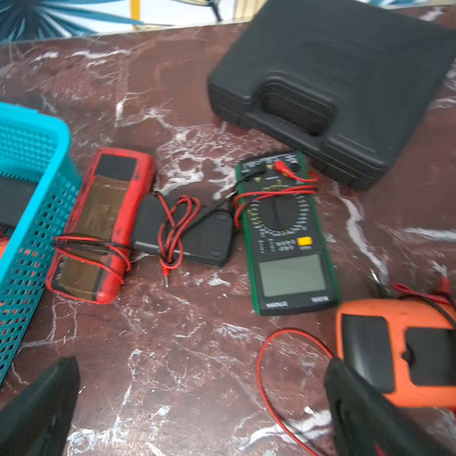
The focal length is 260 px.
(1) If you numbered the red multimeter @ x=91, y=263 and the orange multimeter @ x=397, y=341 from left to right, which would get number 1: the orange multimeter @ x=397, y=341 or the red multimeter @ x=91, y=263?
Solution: The red multimeter.
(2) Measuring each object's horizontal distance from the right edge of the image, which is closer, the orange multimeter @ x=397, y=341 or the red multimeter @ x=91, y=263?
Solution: The orange multimeter.
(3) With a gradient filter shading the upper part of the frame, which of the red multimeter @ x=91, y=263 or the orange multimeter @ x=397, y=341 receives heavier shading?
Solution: The red multimeter.
